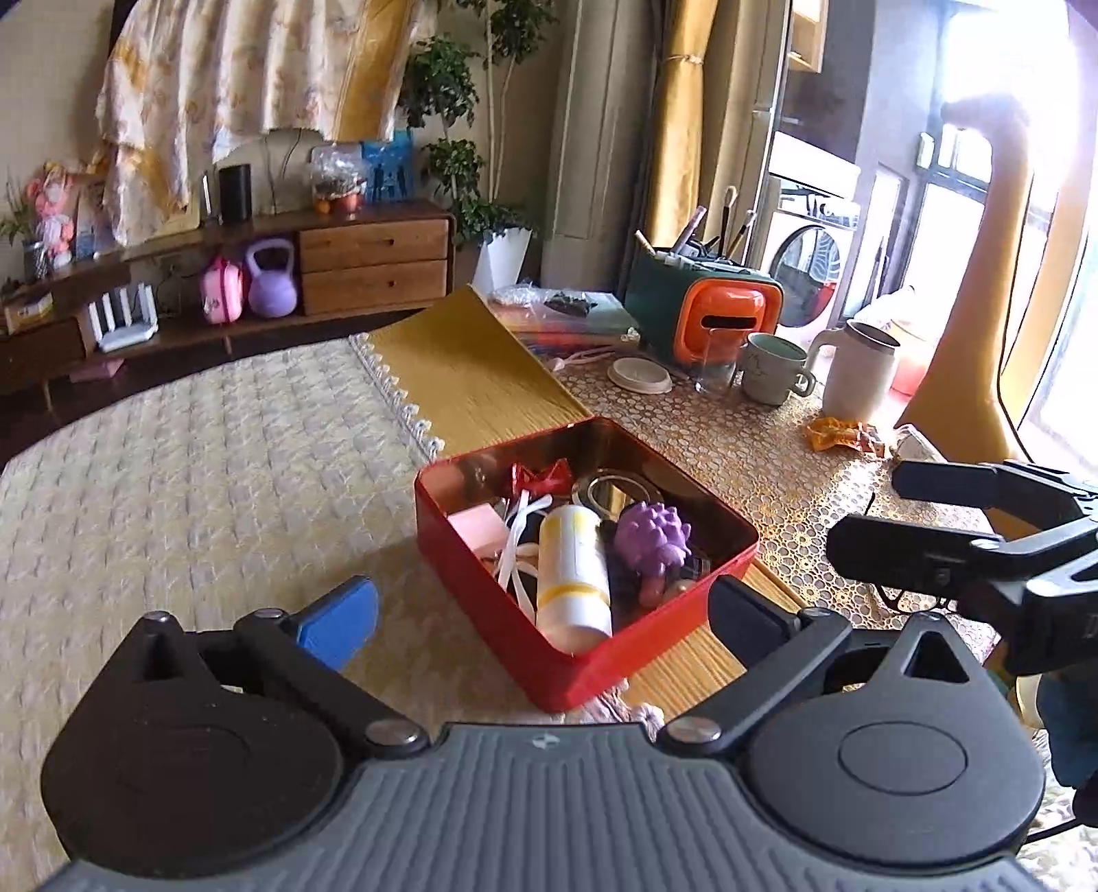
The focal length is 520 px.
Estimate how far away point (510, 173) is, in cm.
169.7
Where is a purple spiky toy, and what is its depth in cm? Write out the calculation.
Position in the image: (650, 540)
Edge pixels: (625, 564), (689, 534)
Span in pixels = sqrt((689 - 625)^2 + (564 - 534)^2) = 71 px
Real span: about 4.7 cm
Distance = focal length * real span / span in pixels = 520 * 4.7 / 71 = 34.4 cm
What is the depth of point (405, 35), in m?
1.264
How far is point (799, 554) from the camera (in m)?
0.412
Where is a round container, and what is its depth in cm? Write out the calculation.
Position in the image: (574, 583)
Edge pixels: (538, 579), (608, 579)
Span in pixels = 608 - 538 = 70 px
Real span: about 4.3 cm
Distance = focal length * real span / span in pixels = 520 * 4.3 / 70 = 31.9 cm
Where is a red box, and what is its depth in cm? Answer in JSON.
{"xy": [554, 679], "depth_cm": 25.6}
